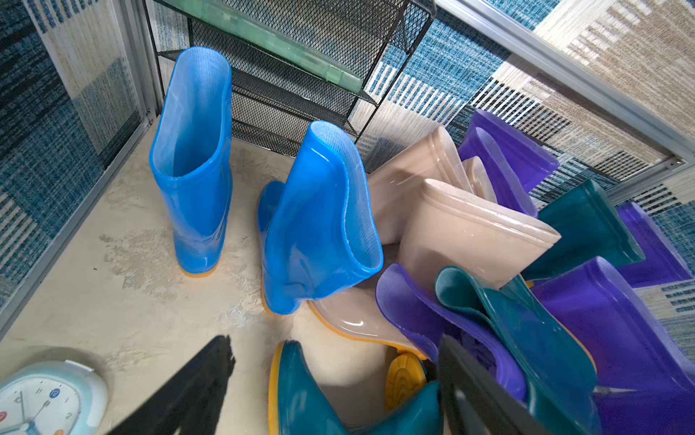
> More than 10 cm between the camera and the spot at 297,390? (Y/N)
Y.
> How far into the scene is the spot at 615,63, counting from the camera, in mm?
About 447 mm.
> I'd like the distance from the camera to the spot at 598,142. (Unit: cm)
Maybe 59.4 cm.
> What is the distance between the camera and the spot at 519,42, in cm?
40.4 cm, roughly.
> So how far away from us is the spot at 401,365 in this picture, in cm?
Roughly 38.4 cm from the viewpoint.
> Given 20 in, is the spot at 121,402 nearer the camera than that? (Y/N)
Y.
